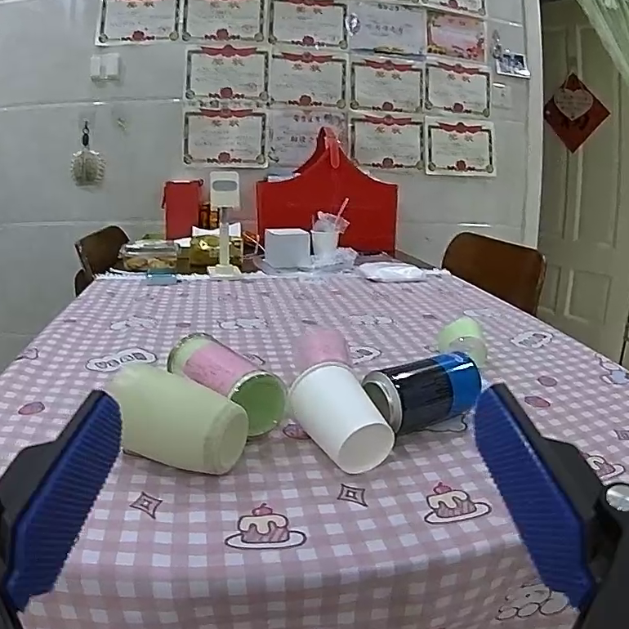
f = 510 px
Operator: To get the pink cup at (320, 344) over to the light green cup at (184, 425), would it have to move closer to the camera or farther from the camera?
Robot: closer
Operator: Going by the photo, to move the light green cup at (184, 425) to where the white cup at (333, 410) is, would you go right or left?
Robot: right
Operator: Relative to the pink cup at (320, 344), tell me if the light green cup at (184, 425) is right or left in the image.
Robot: left
